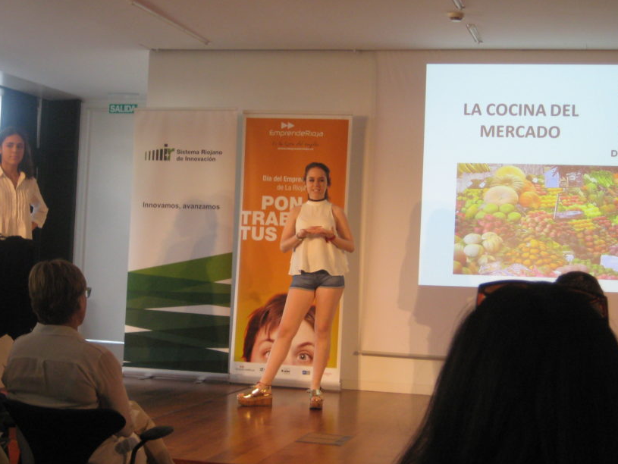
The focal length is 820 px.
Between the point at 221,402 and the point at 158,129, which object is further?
the point at 158,129

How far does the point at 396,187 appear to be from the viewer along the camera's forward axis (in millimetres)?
7210

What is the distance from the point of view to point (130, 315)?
728 cm

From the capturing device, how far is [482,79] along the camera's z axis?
7.11m

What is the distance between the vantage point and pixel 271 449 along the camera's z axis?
4.55 metres

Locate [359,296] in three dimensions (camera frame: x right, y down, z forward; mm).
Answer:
(440, 565, 7246)

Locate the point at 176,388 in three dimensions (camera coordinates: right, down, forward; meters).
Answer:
(-1.09, 1.29, 6.71)

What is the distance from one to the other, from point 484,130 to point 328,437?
3.27 metres

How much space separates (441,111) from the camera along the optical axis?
715 centimetres

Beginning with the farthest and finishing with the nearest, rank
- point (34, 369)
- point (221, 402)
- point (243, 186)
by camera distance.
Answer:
point (243, 186) → point (221, 402) → point (34, 369)

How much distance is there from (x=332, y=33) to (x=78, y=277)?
4499 mm

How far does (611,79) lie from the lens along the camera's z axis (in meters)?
6.95

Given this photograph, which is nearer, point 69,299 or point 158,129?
point 69,299

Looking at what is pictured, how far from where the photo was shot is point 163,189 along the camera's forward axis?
7.32 metres

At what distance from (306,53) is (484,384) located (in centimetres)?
670

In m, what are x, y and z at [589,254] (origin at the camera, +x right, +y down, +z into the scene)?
(2.33, 0.19, 6.89)

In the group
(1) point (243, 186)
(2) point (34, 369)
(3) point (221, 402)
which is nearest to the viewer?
(2) point (34, 369)

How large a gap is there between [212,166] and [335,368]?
206 cm

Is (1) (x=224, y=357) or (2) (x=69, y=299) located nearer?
(2) (x=69, y=299)

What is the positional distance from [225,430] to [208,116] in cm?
316

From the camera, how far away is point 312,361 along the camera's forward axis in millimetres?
6934

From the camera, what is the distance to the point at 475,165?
7.06 meters

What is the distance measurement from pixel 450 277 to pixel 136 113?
3147 millimetres
